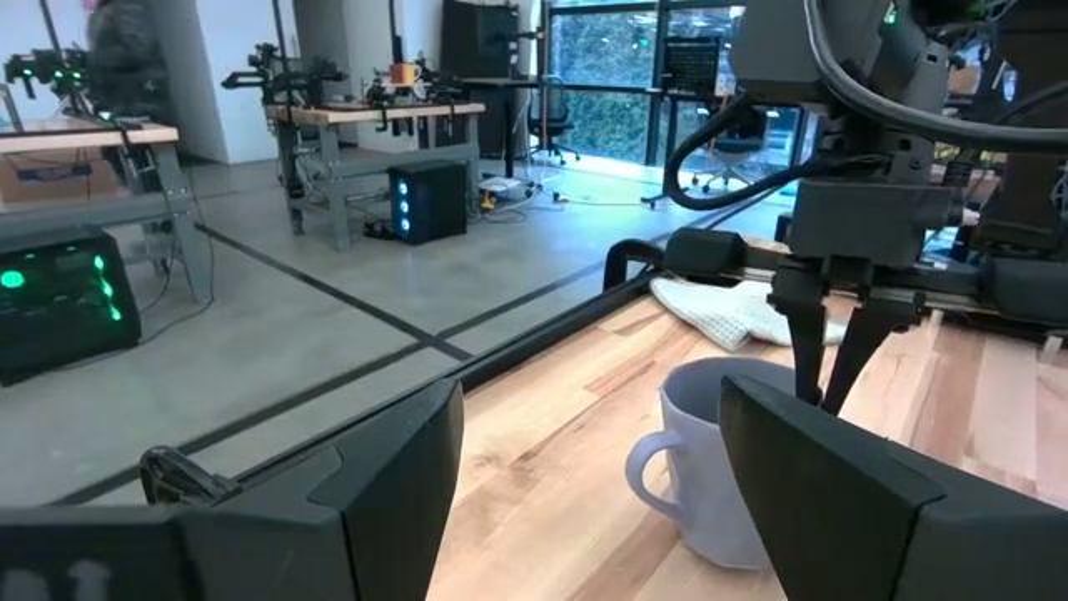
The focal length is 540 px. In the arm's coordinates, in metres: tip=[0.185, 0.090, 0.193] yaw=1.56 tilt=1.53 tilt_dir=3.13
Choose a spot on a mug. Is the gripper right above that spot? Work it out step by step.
Mug: at (706, 510)
Where the gripper would land: below the picture
Offset right in the picture ≈ 0.092 m
Offset up in the picture ≈ 0.138 m
Picture right, in the arm's axes = (cos(yaw), sin(yaw)) = (cos(1.56), sin(1.56)) = (0.011, 1.000)
Picture up, in the arm's axes = (-sin(yaw), cos(yaw)) = (-1.000, 0.011)
Move = offset right * picture right + offset up * picture up = 0.092 * (0.011, 1.000) + 0.138 * (-1.000, 0.011) = (-0.137, 0.094) m
New position = tip + move = (0.185, 0.090) + (-0.137, 0.094) = (0.048, 0.184) m
Distance to move = sqrt((-0.137)^2 + 0.094^2) = 0.166 m
Lined up (within 0.02 m)? 0.166 >= 0.02, so no
